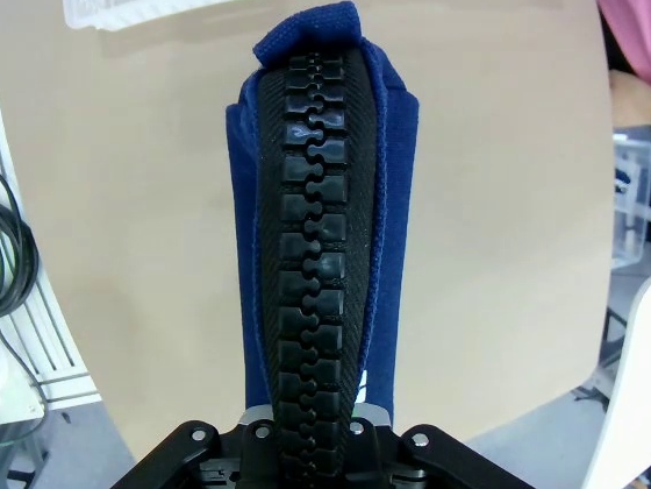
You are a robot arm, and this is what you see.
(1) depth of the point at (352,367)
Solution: 8.7 centimetres
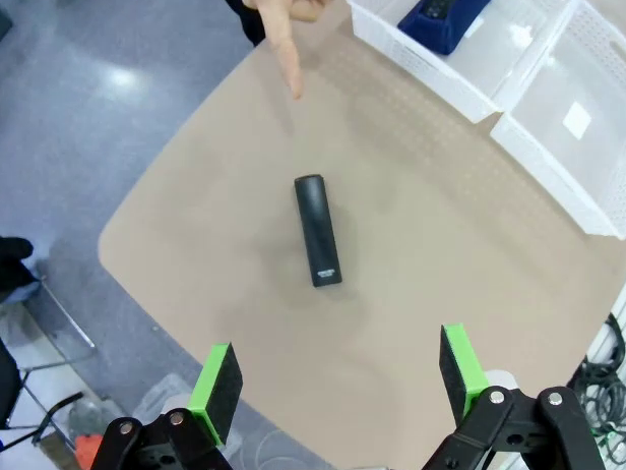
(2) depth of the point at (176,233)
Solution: 41.3 centimetres
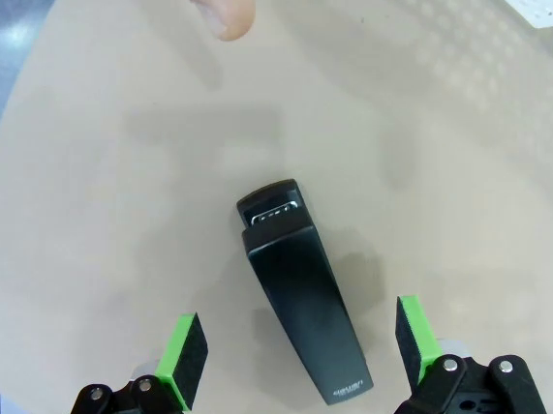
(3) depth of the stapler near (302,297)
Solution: 13.3 centimetres
